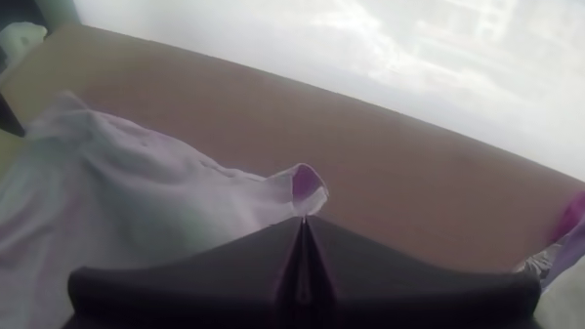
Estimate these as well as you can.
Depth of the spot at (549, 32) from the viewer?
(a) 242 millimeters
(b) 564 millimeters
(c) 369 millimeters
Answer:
c
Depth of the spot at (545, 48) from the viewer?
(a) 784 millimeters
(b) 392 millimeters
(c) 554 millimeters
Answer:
b
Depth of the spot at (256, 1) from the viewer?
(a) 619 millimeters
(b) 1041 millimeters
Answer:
a
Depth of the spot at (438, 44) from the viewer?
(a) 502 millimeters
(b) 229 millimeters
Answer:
a
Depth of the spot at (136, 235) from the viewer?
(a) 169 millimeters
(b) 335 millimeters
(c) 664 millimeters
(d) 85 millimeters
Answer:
b
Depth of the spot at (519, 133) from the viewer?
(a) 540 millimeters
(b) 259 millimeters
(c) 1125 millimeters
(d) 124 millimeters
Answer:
a
